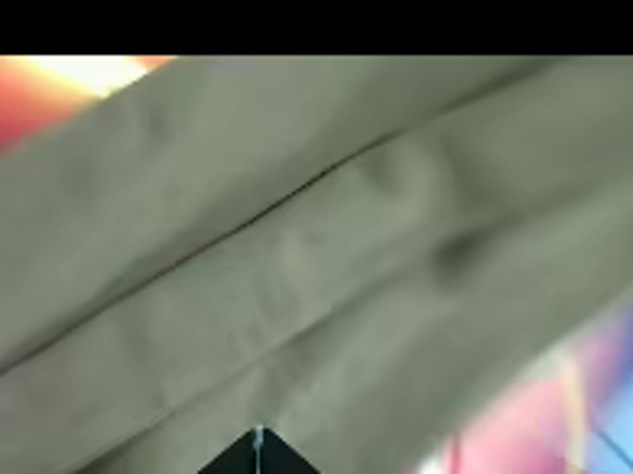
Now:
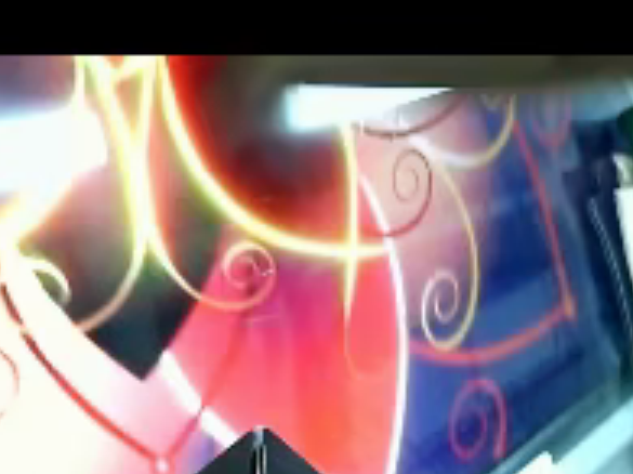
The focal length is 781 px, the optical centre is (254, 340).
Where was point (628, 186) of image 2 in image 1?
out of view
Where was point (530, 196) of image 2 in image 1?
out of view
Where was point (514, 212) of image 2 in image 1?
out of view
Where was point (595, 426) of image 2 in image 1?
out of view
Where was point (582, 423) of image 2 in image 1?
out of view
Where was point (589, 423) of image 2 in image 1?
out of view
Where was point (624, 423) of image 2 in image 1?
out of view
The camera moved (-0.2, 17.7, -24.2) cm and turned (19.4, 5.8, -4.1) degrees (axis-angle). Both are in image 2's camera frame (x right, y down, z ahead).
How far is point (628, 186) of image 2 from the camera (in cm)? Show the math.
Same point in image 1: out of view, so can't triangulate
Estimated depth ≈ 79.3 cm
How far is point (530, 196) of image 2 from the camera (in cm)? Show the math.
Same point in image 1: out of view, so can't triangulate
Estimated depth ≈ 68.1 cm
